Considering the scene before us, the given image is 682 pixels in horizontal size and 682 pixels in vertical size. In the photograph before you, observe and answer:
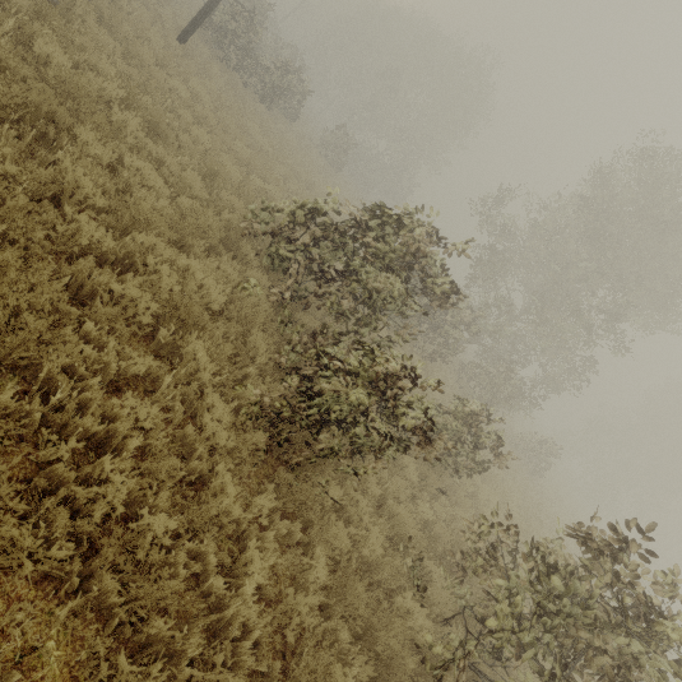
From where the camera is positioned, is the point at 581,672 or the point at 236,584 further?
the point at 581,672

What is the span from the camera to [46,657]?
248 cm

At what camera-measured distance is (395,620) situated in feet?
15.4

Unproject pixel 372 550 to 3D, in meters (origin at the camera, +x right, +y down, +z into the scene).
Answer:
(0.43, 2.93, 5.65)

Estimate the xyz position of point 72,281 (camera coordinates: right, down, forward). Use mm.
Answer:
(-2891, -637, 4234)

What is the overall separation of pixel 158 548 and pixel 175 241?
4898mm

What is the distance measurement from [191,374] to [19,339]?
2032 millimetres

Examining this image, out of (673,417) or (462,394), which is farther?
(673,417)

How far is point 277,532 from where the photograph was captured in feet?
15.6

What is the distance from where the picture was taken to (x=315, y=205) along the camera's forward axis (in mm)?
7702

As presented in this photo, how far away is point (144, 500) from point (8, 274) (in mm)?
2210

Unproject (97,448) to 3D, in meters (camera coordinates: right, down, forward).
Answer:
(-2.25, 0.99, 3.61)

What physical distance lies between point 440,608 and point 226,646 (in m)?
4.10

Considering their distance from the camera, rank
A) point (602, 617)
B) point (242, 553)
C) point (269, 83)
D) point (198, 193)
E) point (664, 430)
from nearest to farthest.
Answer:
1. point (242, 553)
2. point (602, 617)
3. point (198, 193)
4. point (269, 83)
5. point (664, 430)

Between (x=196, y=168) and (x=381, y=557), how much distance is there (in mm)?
8456

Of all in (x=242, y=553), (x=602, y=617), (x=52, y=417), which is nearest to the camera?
(x=52, y=417)

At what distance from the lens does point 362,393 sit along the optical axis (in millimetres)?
5130

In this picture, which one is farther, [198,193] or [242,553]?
[198,193]

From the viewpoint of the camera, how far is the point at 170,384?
467 centimetres

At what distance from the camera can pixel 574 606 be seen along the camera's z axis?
454cm

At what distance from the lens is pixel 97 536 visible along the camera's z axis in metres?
3.18

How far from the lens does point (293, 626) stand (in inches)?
149

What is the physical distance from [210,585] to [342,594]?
5.78ft
